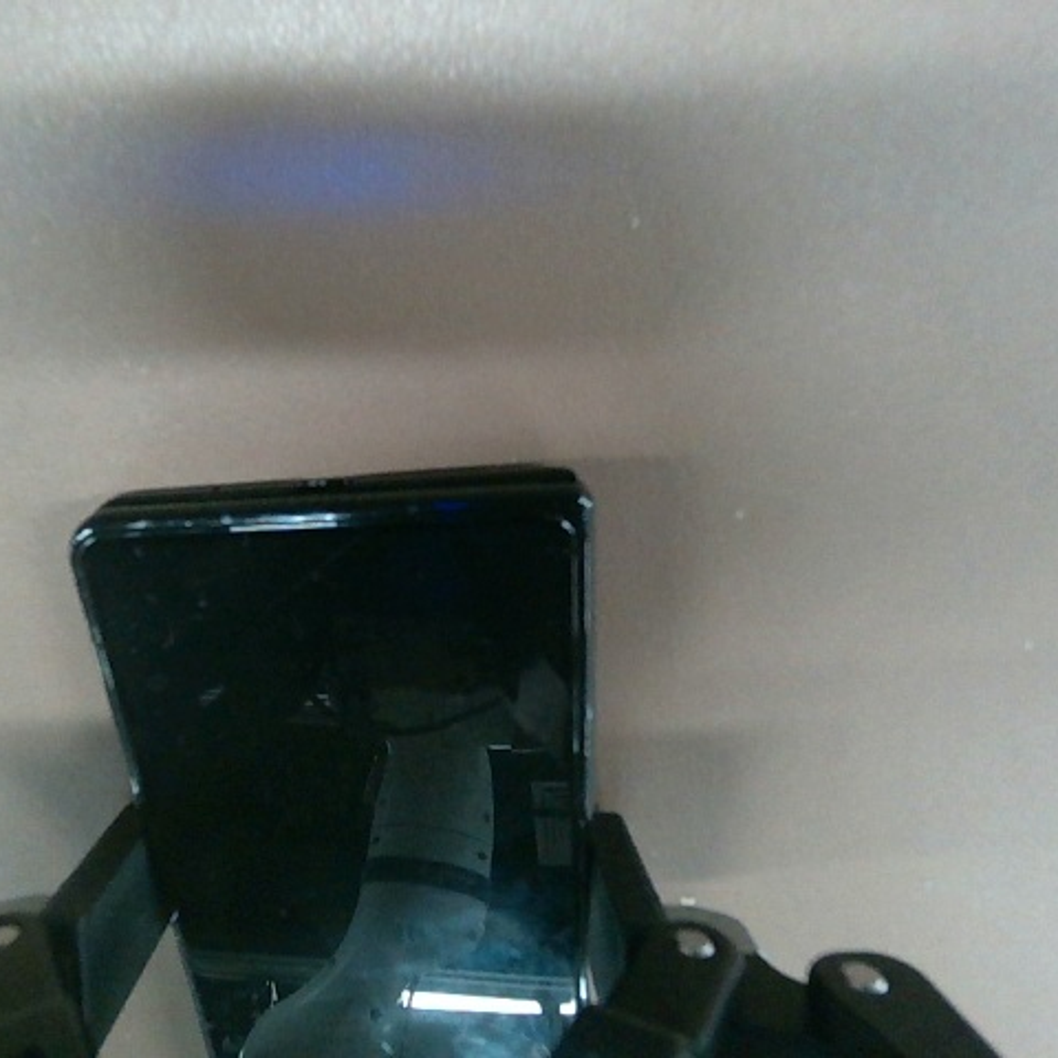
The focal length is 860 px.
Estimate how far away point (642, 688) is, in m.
0.14
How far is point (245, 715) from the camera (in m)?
0.12
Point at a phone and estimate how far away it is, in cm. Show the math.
Position in the image: (347, 662)
Edge pixels: (130, 765), (588, 761)
Size in the image = sqrt((588 - 130)^2 + (765 - 761)^2) = 458 px
True size ≈ 6.8 cm
Depth = focal length * true size / size in the image = 860 * 6.8 / 458 = 12.8 cm
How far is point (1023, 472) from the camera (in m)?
0.12
